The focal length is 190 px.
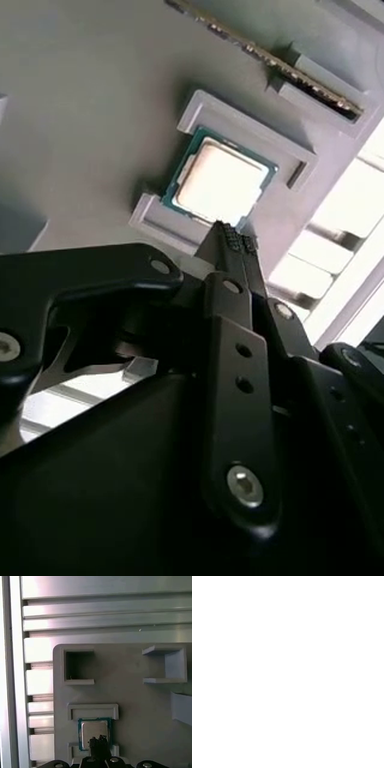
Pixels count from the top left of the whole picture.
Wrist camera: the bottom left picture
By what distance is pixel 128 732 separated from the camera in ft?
0.748

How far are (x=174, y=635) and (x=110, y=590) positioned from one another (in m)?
0.098

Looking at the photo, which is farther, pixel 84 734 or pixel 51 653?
pixel 51 653

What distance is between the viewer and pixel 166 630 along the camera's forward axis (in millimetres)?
241

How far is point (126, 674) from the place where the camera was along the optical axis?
9.02 inches

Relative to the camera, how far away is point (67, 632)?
0.235 metres

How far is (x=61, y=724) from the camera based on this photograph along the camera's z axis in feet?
0.734

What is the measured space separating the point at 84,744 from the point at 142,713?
0.257 ft

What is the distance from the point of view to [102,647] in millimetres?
229

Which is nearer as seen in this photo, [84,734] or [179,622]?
[84,734]

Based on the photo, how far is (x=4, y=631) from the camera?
229mm

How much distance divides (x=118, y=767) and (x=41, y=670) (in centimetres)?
15.9

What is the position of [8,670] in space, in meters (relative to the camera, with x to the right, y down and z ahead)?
(-0.109, -0.001, 0.229)

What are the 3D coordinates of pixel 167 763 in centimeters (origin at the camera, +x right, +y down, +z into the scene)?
(8.6, 11.1, 23.0)

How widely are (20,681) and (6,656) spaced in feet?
0.119

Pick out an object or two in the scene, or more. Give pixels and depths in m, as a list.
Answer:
- cpu [94,732]: 0.211 m

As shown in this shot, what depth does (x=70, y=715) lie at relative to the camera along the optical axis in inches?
8.36
